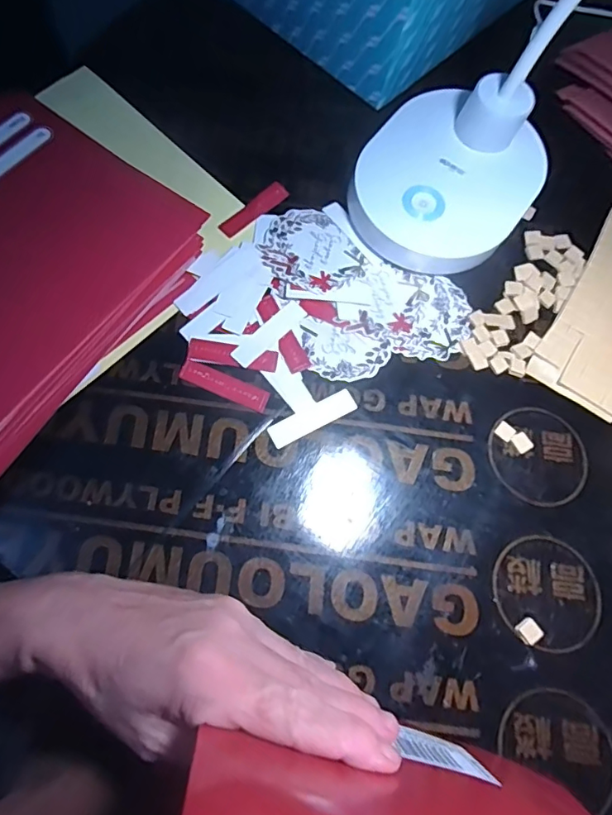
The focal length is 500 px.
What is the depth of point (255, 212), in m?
0.37
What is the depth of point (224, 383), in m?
0.32
